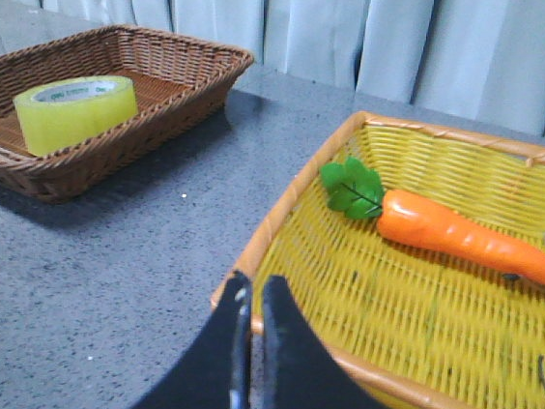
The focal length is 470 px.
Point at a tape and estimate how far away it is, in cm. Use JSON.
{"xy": [62, 113], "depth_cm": 41.9}
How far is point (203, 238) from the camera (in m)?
0.390
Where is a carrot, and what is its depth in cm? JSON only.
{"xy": [410, 219], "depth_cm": 36.0}
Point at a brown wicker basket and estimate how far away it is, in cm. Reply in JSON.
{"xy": [183, 75], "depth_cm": 64.0}
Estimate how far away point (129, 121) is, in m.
0.425
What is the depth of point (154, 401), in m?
0.067
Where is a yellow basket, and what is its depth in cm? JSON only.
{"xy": [444, 338], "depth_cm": 30.5}
